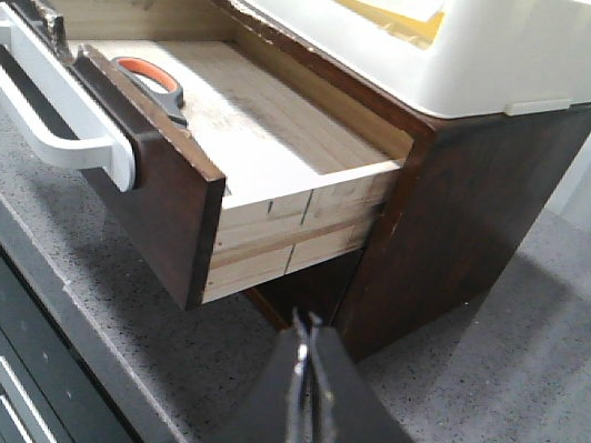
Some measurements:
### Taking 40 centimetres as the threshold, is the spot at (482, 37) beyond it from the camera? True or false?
False

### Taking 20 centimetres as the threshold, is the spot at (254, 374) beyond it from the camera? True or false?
True

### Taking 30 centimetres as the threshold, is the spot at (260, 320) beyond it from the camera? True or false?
True

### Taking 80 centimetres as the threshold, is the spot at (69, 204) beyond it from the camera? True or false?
False

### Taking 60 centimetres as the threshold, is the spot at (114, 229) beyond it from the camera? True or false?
False

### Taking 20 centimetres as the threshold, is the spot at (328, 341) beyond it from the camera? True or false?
False

